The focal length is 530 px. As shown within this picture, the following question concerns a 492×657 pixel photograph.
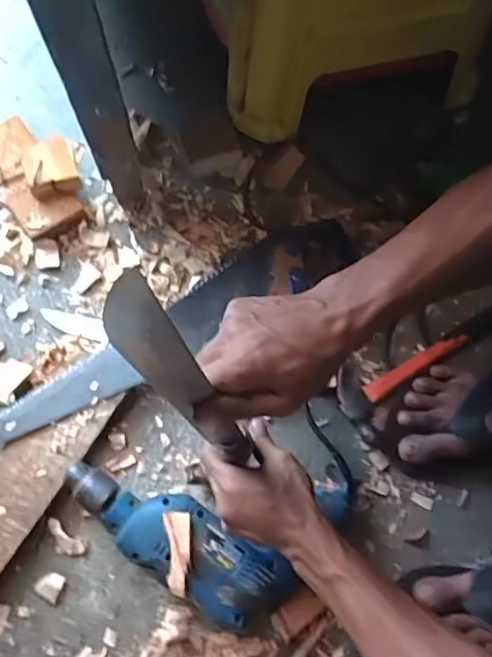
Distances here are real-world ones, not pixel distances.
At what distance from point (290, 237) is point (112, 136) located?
0.247 m

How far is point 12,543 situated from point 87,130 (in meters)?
0.452

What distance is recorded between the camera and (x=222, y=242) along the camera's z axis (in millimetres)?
707

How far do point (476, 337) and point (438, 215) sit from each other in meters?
0.347

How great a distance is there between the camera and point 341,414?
2.136 ft

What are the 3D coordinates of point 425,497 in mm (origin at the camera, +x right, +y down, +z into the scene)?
(213, 200, 625)

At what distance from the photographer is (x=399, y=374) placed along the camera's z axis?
0.645 m

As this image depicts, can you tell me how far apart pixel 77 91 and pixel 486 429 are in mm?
566

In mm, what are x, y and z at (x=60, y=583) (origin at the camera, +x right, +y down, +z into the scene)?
(-203, 279, 579)

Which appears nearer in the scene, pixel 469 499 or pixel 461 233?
pixel 461 233

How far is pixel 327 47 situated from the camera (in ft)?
2.055

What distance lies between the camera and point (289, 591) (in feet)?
1.863

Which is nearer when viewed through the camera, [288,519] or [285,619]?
[288,519]

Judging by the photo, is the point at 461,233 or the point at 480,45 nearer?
the point at 461,233

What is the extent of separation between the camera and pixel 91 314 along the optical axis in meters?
0.674

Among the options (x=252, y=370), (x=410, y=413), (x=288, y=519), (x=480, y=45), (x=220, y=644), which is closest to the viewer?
(x=252, y=370)

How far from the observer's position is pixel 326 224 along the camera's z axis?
701 millimetres

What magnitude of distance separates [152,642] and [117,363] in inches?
12.02

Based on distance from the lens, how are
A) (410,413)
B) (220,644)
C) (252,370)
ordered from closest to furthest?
(252,370) < (220,644) < (410,413)

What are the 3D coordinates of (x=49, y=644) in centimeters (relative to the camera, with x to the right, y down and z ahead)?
(-21.0, 33.7, 56.5)

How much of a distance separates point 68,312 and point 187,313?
0.156 m

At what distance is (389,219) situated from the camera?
28.26 inches

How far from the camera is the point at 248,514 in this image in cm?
47.9
